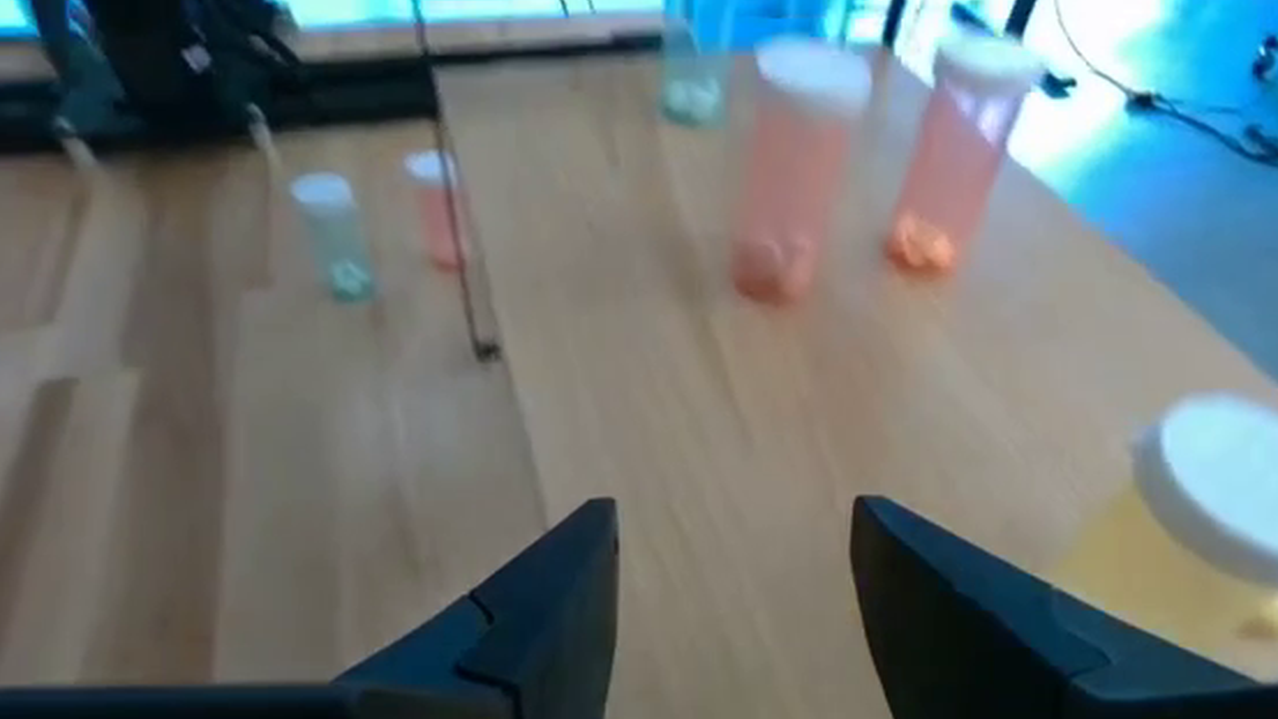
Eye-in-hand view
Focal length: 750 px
> With the origin at the pink bottle at (x=812, y=75) and x increasing to the left in the image, is the yellow bottle at (x=1219, y=556)'s x coordinate positive or negative?
Negative.
> If the true camera distance of the pink bottle at (x=812, y=75) were mistakenly recorded as the distance of the yellow bottle at (x=1219, y=556), would the recorded value for the yellow bottle at (x=1219, y=556) be too high or too low?
Too high.
> Suppose the robot picks up the pink bottle at (x=812, y=75), then the white cap at (x=1265, y=502). Which way does its hand move between the picks, left or right?
Right.
> If I poke the white cap at (x=1265, y=502) on its left side, will it slide toward the centre of the photo?
No.
> If you guide a person sharing the camera's view toward the yellow bottle at (x=1219, y=556) by clock directions, with 12 straight ahead, is it closer to 9 o'clock or 3 o'clock?
3 o'clock.
